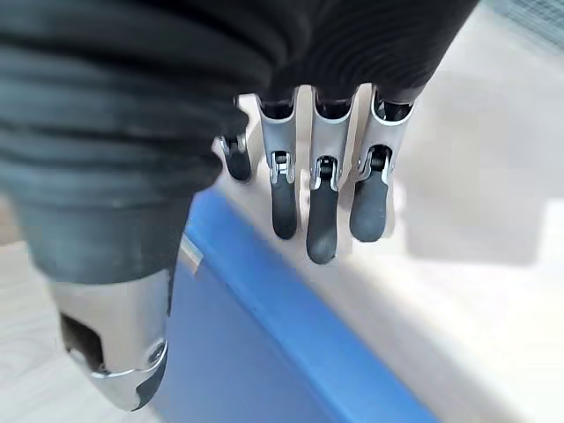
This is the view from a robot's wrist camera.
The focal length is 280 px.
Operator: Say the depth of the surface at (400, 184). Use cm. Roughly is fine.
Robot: 14
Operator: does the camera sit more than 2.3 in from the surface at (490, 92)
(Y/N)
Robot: Y.
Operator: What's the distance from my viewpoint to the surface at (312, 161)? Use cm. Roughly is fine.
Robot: 13
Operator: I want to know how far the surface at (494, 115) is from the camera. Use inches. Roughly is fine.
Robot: 5
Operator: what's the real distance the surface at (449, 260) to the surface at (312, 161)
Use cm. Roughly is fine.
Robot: 8
